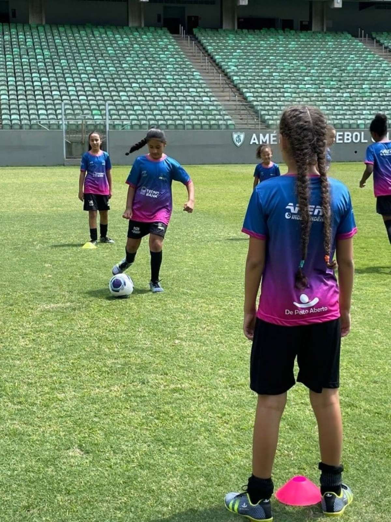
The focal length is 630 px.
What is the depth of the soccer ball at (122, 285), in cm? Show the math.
Opposite edges: (108, 285), (133, 285)
True size ≈ 27.8 cm
Size in the image = 133 - 108 = 25 px
Depth = focal length * true size / size in the image = 630 * 27.8 / 25 = 700.6 cm
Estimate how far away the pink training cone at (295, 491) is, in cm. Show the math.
Opposite edges: (275, 494), (320, 494)
True size ≈ 22.3 cm
Size in the image = 320 - 275 = 45 px
Depth = focal length * true size / size in the image = 630 * 22.3 / 45 = 312.2 cm
